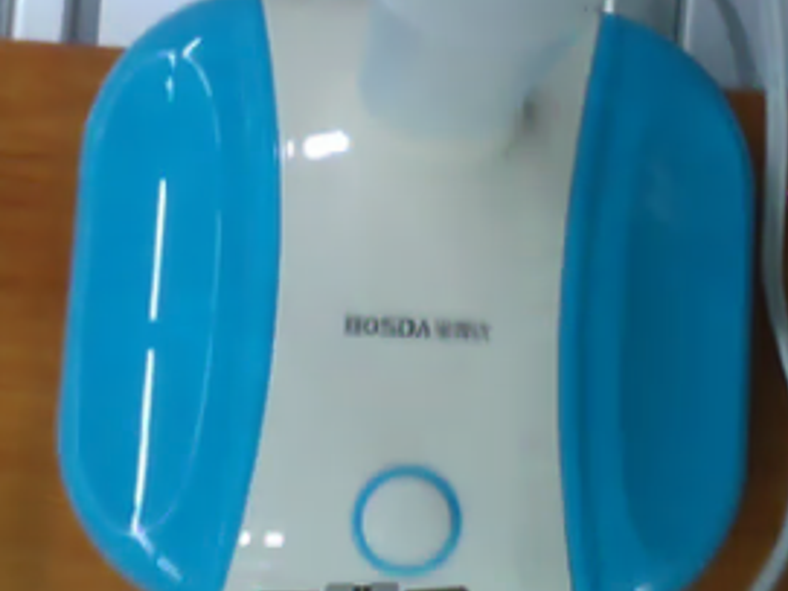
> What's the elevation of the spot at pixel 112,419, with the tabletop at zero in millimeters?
26
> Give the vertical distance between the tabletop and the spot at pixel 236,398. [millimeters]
32
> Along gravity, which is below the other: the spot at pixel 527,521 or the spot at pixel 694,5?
spot at pixel 694,5
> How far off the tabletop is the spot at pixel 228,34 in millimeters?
30
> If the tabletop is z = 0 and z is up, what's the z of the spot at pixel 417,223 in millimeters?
36
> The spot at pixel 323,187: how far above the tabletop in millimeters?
36
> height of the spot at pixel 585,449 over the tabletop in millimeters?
31
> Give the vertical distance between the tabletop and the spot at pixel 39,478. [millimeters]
0
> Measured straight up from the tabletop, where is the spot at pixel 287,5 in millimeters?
27
